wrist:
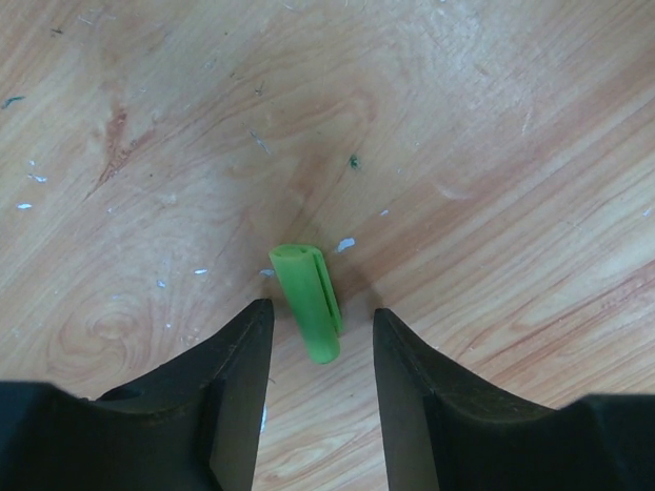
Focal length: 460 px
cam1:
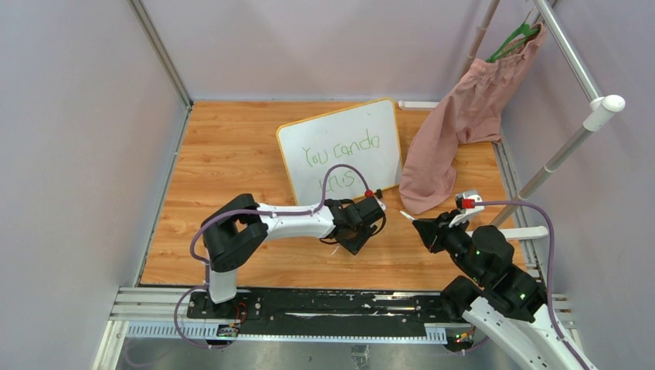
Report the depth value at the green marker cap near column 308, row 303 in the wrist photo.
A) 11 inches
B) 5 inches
B
